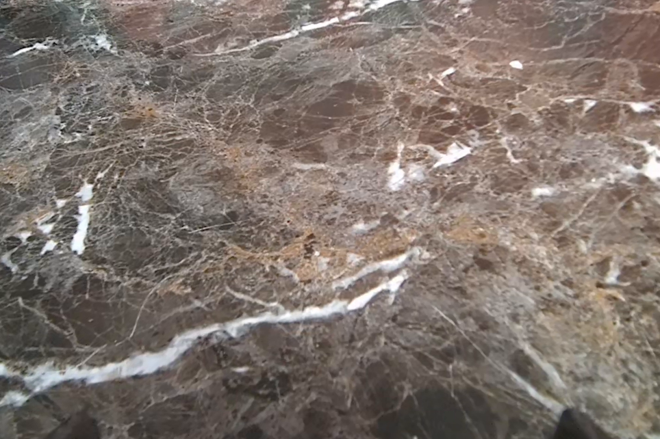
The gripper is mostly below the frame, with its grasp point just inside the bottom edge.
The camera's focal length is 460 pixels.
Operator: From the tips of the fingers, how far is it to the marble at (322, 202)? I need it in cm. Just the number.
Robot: 12.3
